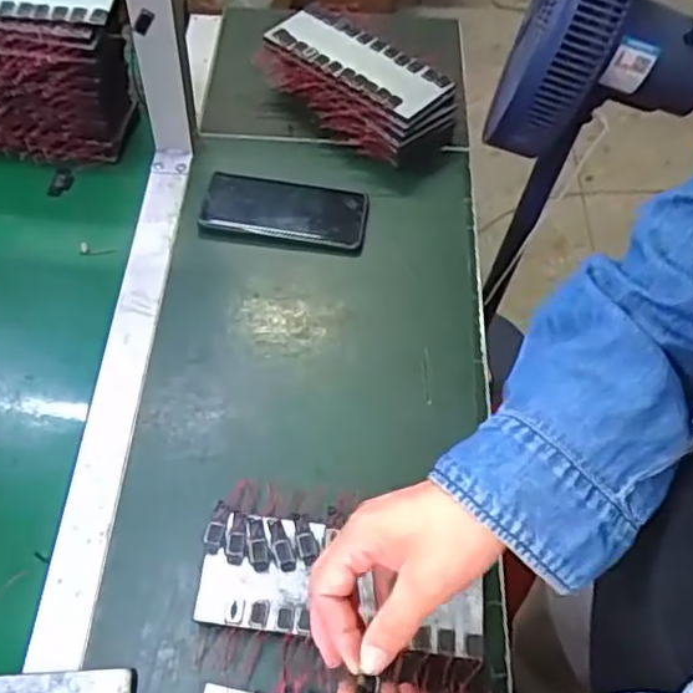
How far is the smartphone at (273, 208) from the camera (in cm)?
72.6
